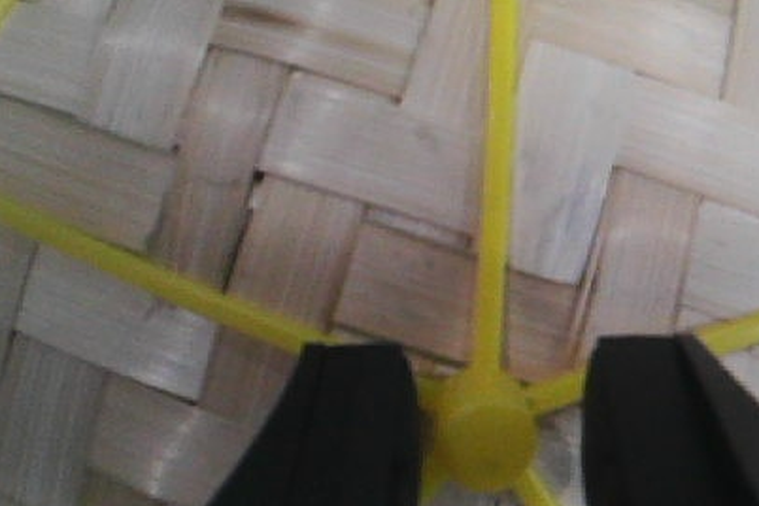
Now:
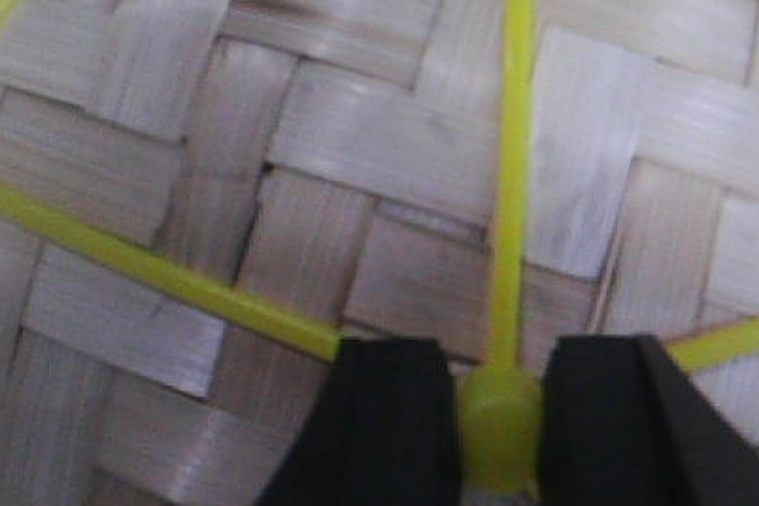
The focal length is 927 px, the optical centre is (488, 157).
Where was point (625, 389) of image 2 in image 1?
on the gripper
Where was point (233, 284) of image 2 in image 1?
moved
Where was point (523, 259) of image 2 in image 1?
moved
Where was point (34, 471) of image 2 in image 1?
moved
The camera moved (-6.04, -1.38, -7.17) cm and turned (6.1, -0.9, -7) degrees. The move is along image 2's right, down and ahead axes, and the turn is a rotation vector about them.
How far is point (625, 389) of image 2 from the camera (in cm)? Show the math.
Match in image 1: it moves with the camera, so can't triangulate
Depth ~ 10.4 cm
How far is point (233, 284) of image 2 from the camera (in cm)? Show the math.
Match in image 1: it moved, so can't triangulate
Depth ~ 13.4 cm
